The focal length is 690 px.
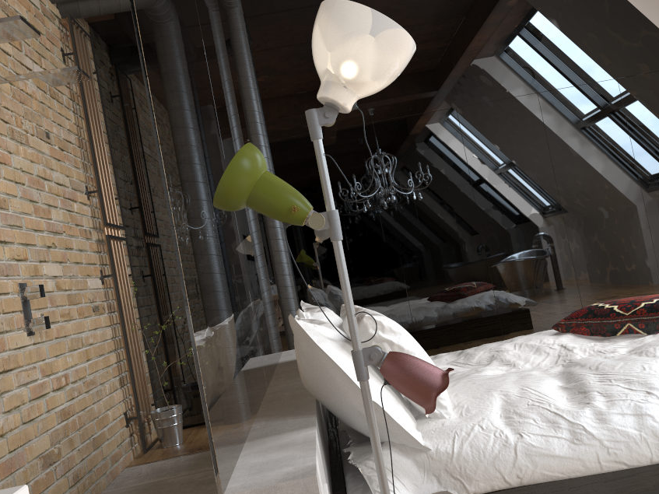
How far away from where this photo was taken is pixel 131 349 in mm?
4542

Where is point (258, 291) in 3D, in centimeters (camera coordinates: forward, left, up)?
(341, 35, -22)

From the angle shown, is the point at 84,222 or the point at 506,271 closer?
the point at 84,222

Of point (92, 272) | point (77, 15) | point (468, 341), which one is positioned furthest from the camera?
point (468, 341)

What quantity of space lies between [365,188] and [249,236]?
1988 mm

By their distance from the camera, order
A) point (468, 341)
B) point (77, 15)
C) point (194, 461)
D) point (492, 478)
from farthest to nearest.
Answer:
point (468, 341) → point (77, 15) → point (194, 461) → point (492, 478)

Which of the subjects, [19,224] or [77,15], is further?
[77,15]

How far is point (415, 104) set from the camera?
533 centimetres

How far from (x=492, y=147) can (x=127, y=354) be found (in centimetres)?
306

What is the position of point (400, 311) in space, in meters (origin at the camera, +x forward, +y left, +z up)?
(5.26, -0.54, -0.49)

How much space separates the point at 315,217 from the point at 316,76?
3.88 m

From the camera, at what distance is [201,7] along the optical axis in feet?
10.5

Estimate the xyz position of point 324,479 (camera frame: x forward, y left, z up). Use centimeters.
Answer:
(189, 1, -63)

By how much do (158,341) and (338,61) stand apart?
3.53m

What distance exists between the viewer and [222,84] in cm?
356

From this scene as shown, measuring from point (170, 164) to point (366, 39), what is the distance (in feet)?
1.79

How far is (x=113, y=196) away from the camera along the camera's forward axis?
190 inches

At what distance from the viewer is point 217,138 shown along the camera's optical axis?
282 centimetres

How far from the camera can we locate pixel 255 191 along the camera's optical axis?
1652mm

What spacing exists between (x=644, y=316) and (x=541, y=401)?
1.14 m

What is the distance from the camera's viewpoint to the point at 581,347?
3.01 metres

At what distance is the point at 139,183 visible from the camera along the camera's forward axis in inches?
207
